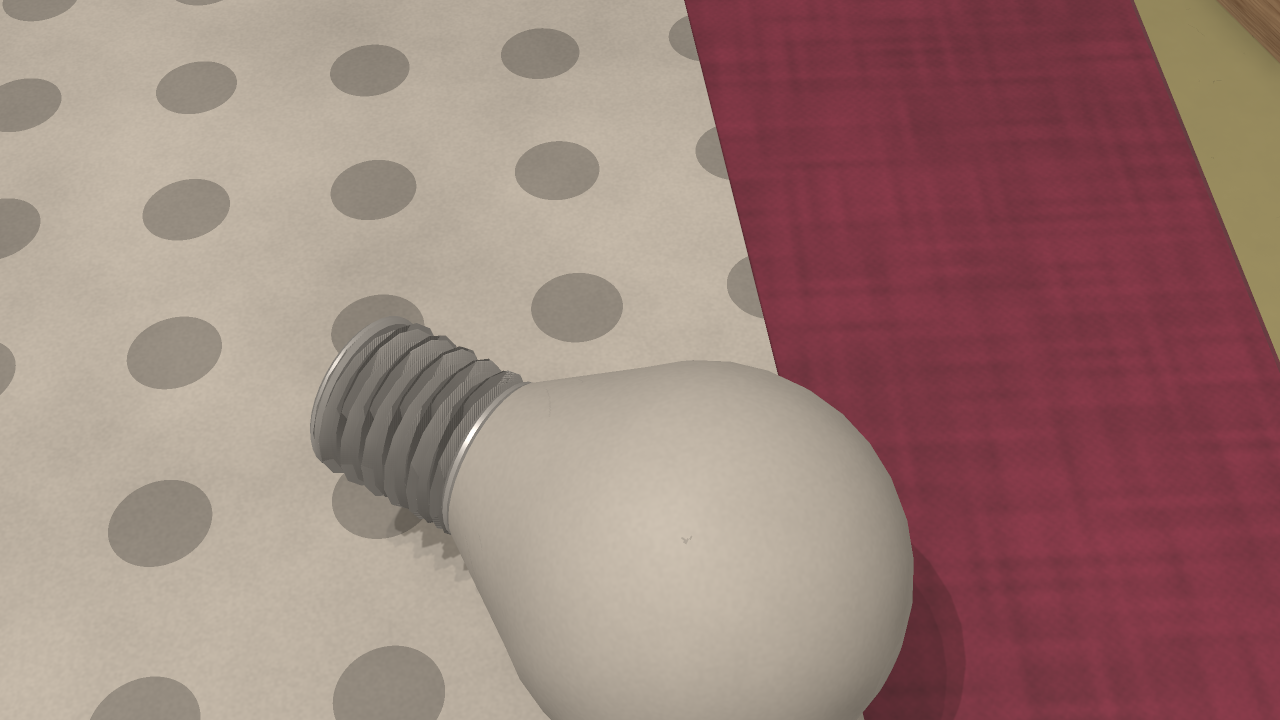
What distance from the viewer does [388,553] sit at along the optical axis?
23.4 centimetres

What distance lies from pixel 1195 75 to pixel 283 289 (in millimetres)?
1608

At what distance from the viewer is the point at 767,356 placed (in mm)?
259

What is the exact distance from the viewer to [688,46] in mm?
313

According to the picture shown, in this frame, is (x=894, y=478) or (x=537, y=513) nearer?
(x=537, y=513)

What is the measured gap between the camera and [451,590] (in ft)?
0.755

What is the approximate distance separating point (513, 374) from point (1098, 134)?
5.87 inches

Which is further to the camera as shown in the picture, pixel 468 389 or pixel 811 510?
pixel 468 389

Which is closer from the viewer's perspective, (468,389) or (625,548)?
(625,548)

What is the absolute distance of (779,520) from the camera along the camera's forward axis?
0.173 meters

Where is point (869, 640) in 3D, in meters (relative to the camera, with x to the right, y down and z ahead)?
(0.028, 0.035, 0.179)

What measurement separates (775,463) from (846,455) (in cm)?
1.2

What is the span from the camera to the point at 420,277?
27.2cm

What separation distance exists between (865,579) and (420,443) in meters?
0.065

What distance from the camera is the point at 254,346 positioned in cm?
26.2

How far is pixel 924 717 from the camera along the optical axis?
0.218 metres

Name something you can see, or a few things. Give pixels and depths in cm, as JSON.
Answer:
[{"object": "bulb", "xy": [640, 525], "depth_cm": 17.3}]

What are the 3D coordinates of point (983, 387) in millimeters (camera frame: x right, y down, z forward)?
(61, 5, 256)
